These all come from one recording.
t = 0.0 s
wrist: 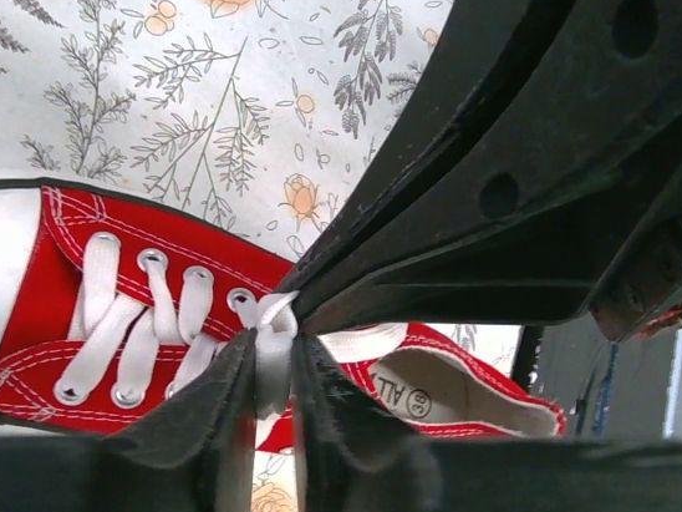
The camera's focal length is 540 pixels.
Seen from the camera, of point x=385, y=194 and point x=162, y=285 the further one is point x=162, y=285.
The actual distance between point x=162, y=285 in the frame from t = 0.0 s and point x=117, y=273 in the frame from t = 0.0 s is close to 15 millimeters.
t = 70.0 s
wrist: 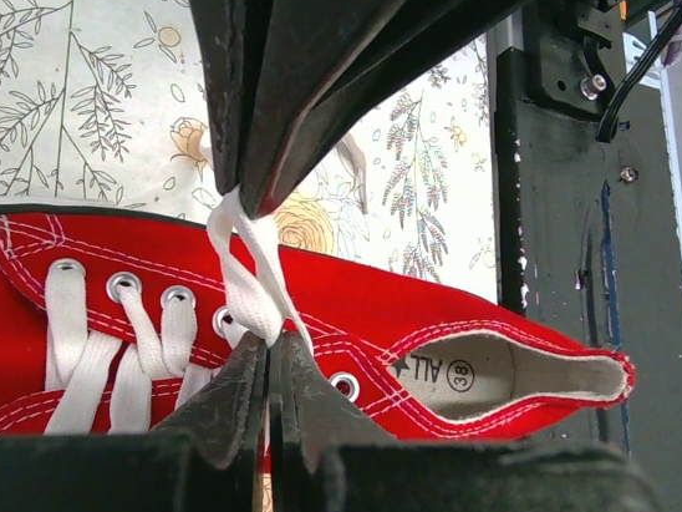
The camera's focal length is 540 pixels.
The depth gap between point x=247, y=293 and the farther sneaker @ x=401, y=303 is 56 millimeters.
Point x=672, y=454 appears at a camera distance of 291 millimeters.
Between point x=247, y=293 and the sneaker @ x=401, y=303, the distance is 70 millimeters.
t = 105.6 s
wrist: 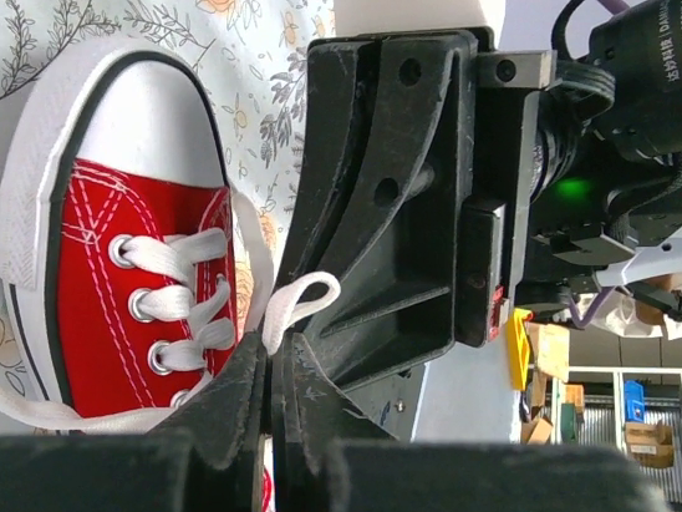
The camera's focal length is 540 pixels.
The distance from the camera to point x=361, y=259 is 157 millimeters.
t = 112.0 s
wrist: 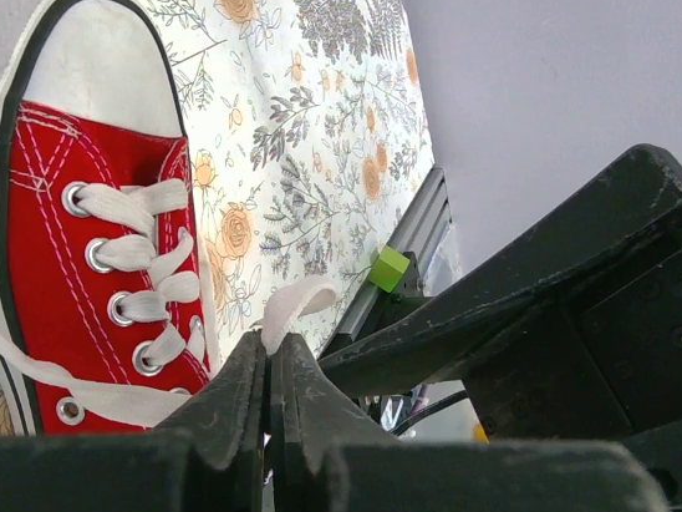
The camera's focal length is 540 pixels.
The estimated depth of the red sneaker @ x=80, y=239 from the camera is 139 millimeters.
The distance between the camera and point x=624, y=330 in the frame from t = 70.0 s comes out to 298 millimeters.
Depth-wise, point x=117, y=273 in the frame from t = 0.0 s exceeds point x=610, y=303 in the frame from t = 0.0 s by 30 millimeters.
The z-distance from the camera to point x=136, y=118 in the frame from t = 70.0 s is 205 millimeters.
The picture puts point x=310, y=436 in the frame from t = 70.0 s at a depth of 75 millimeters.
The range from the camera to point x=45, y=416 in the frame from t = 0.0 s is 151 millimeters.
